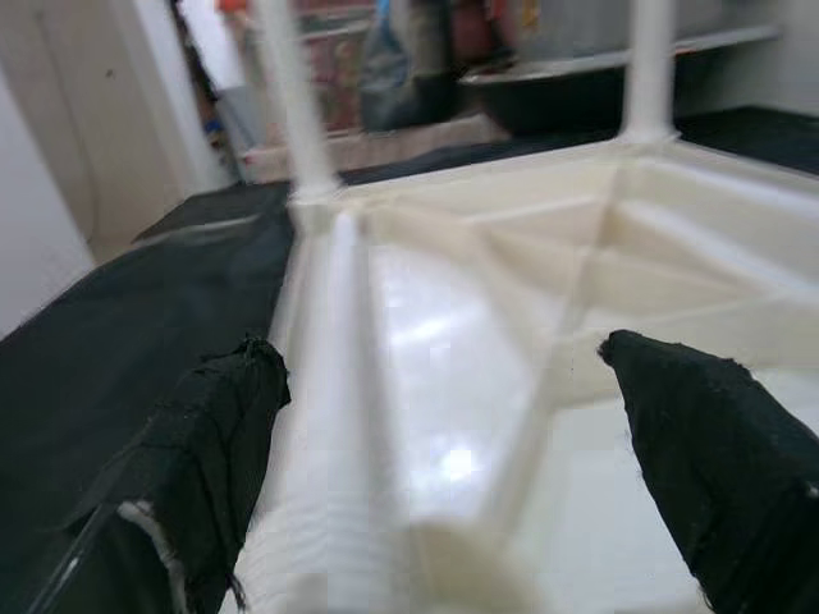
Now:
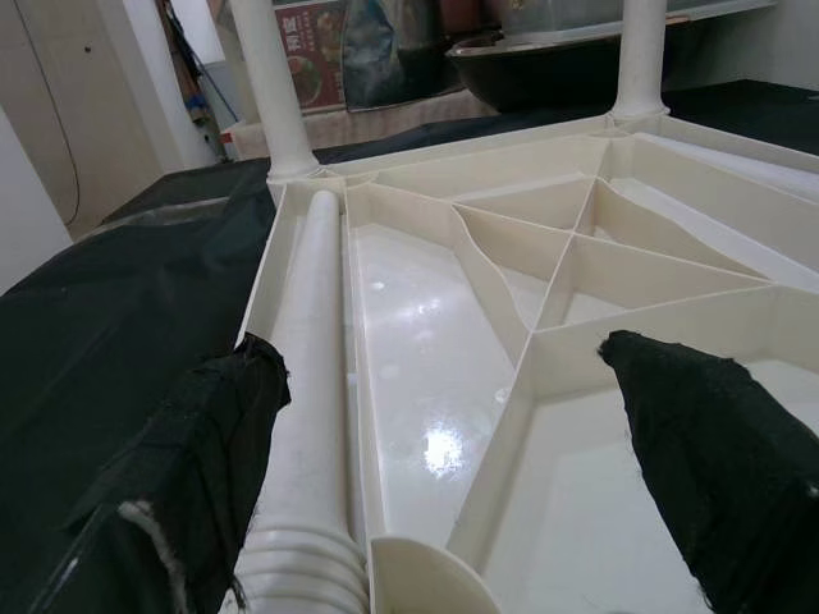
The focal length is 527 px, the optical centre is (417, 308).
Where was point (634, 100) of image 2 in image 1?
[642, 126]
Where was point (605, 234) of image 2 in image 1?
[617, 252]
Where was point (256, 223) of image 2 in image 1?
[279, 242]
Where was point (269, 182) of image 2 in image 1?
[291, 203]
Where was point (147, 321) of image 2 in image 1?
[179, 334]
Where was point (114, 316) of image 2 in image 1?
[147, 329]
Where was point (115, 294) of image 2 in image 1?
[147, 309]
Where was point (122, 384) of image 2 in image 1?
[157, 392]
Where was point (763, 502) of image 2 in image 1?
on the gripper
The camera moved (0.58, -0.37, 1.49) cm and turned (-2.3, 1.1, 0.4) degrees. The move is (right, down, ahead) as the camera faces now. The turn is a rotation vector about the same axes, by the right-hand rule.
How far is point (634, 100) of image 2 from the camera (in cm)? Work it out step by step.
Same point in image 1: (642, 126)
Lens distortion: small
Without the rotation = (642, 126) rotated by (2.3, -1.1, -0.4) degrees = (632, 102)
Shift in x = 632 - 634 = -2 px, too small to triangulate
Depth by eye ≈ 45.9 cm
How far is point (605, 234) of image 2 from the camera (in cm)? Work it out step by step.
Same point in image 1: (617, 252)
Lens distortion: small
Without the rotation = (617, 252) rotated by (2.3, -1.1, -0.4) degrees = (606, 230)
Shift in y = 230 - 234 = -4 px, too small to triangulate
Depth by eye ≈ 31.2 cm
